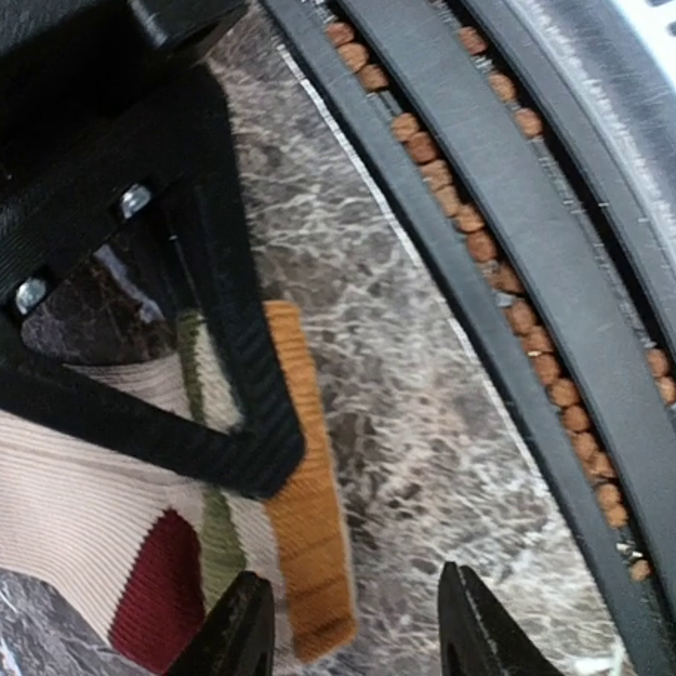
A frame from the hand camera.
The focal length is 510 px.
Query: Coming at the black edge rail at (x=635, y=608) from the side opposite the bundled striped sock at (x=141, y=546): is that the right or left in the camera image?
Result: right
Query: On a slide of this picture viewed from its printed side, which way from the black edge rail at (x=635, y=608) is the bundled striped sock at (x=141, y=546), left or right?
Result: left
